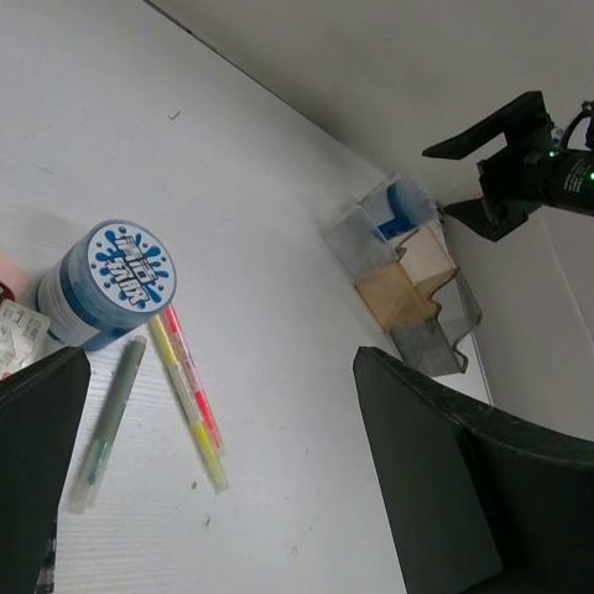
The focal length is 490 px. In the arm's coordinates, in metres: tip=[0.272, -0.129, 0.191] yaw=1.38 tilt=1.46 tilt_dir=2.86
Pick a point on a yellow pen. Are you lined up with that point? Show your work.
Yellow pen: at (159, 333)
Spot straight below the gripper: (14, 462)
Error right in the image ≈ 0.081 m
Error up in the image ≈ 0.105 m
Image right, in the arm's axes = (cos(yaw), sin(yaw)) = (cos(1.38), sin(1.38)) = (0.190, 0.982)
Image up, in the arm's axes = (-sin(yaw), cos(yaw)) = (-0.982, 0.190)
Move = error right × image right + error up × image up = 0.081 × (0.190, 0.982) + 0.105 × (-0.982, 0.190) = (-0.088, 0.099) m
Target = tip + move = (0.272, -0.129) + (-0.088, 0.099) = (0.184, -0.030) m
Distance to move = √((-0.088)² + 0.099²) = 0.132 m
Lined up (within 0.02 m)? 0.132 ≥ 0.02, so no
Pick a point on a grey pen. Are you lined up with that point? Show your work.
Grey pen: at (88, 483)
Spot straight below the gripper: (14, 462)
Error right in the image ≈ 0.044 m
Error up in the image ≈ -0.007 m
Image right, in the arm's axes = (cos(yaw), sin(yaw)) = (cos(1.38), sin(1.38)) = (0.190, 0.982)
Image up, in the arm's axes = (-sin(yaw), cos(yaw)) = (-0.982, 0.190)
Move = error right × image right + error up × image up = 0.044 × (0.190, 0.982) + (-0.007) × (-0.982, 0.190) = (0.015, 0.042) m
Target = tip + move = (0.272, -0.129) + (0.015, 0.042) = (0.287, -0.087) m
Distance to move = √(0.015² + 0.042²) = 0.045 m
Lined up (within 0.02 m)? 0.045 ≥ 0.02, so no
